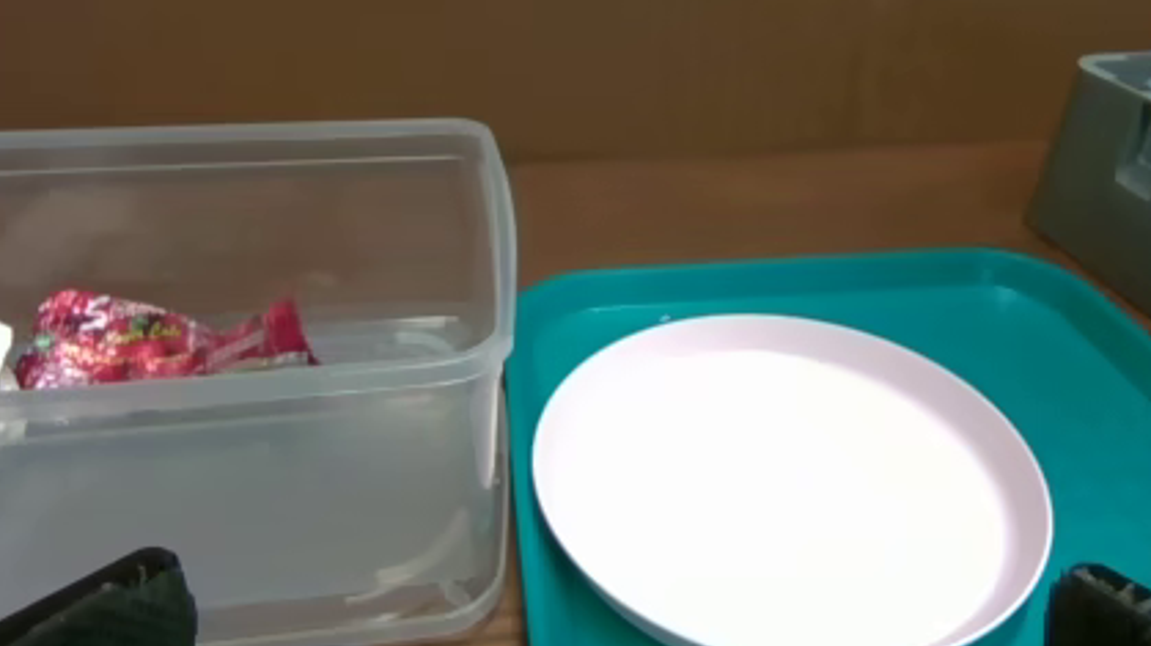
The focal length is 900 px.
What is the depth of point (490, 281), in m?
0.30
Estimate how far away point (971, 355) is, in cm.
43.1
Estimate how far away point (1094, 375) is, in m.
0.42
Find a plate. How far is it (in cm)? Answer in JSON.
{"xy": [795, 487], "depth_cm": 34.0}
